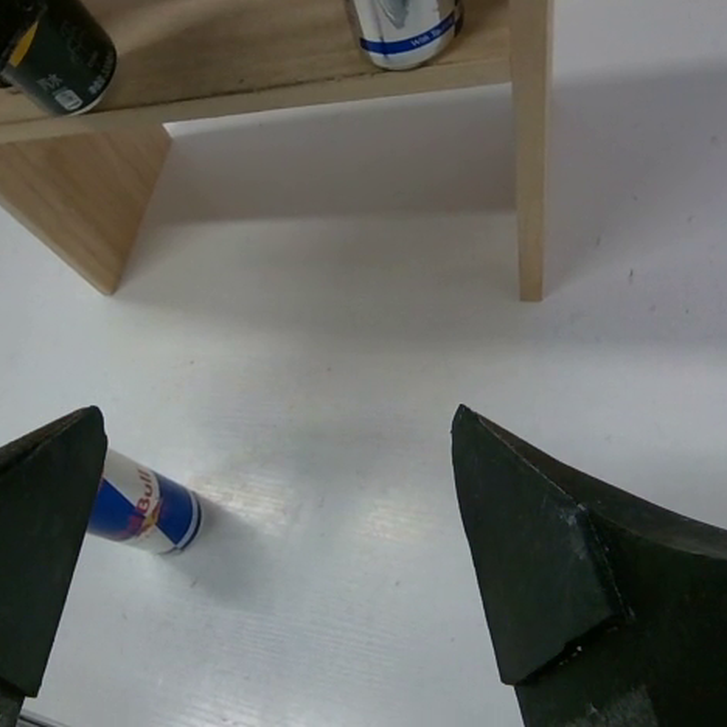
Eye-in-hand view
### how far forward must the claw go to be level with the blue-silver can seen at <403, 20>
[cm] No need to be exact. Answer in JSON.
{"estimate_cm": 20}

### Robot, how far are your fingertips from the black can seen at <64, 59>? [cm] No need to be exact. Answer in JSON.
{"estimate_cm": 26}

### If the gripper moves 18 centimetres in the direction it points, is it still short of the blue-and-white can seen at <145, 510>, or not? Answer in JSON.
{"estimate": false}

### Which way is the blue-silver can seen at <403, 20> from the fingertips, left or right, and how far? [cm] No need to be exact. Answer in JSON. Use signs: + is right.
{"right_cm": 5}

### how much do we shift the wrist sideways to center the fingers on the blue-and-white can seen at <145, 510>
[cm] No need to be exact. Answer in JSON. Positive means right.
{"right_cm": -9}

